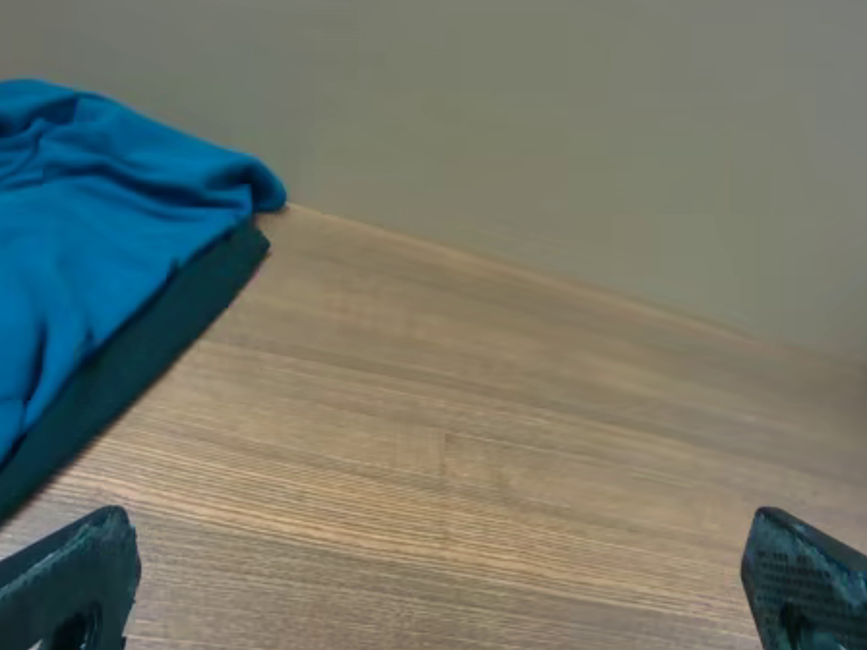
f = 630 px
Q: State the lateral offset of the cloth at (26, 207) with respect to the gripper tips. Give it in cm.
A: left by 26.7 cm
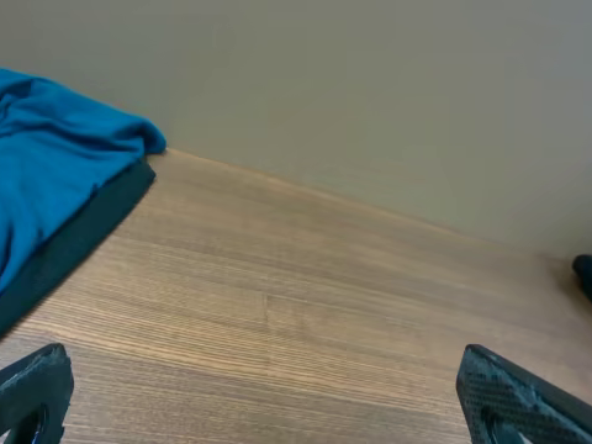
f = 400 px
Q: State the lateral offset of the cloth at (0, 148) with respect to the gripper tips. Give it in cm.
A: left by 26.9 cm
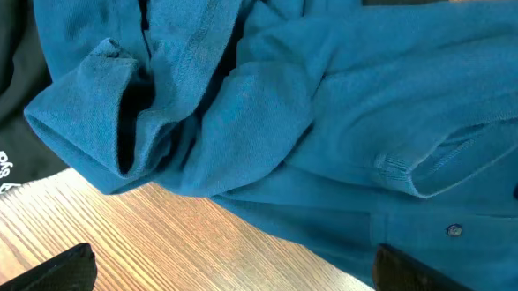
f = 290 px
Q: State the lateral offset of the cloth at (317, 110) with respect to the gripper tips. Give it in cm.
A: right by 6.3 cm
